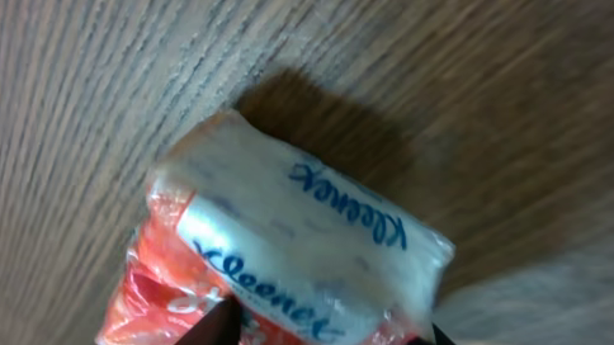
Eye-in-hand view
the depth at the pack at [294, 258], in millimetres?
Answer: 71 mm.
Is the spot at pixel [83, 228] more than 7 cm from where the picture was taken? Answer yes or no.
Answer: Yes.
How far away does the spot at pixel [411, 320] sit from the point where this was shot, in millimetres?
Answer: 72 mm.
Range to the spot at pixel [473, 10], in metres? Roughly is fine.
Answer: 0.06 m.
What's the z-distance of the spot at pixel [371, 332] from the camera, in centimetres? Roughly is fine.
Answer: 7 cm.
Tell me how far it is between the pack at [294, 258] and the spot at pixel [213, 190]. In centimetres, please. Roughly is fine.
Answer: 2 cm.
